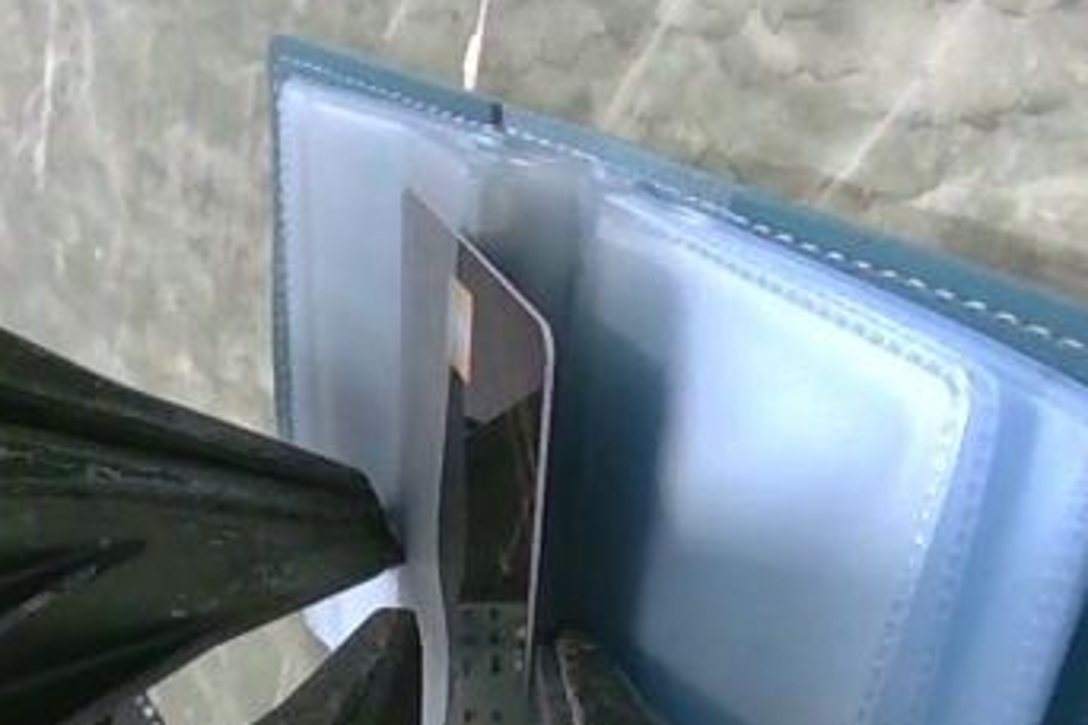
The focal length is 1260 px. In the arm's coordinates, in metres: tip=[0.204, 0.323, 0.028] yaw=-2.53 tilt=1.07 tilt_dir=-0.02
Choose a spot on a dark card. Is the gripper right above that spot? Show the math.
Dark card: pixel (497, 494)
Spot straight below the gripper: (500, 625)
Offset right in the image ≈ 0.005 m
Offset up in the image ≈ 0.018 m
Image right, in the arm's axes = (cos(yaw), sin(yaw)) = (cos(-2.53), sin(-2.53)) = (-0.819, -0.574)
Image up, in the arm's axes = (-sin(yaw), cos(yaw)) = (0.574, -0.819)
Move = offset right · image right + offset up · image up = 0.005 · (-0.819, -0.574) + 0.018 · (0.574, -0.819) = (0.006, -0.018) m
Target = tip + move = (0.204, 0.323) + (0.006, -0.018) = (0.210, 0.305) m
Distance to move = √(0.006² + (-0.018)²) = 0.019 m
Lined up (within 0.02 m)? 0.019 < 0.02, so yes
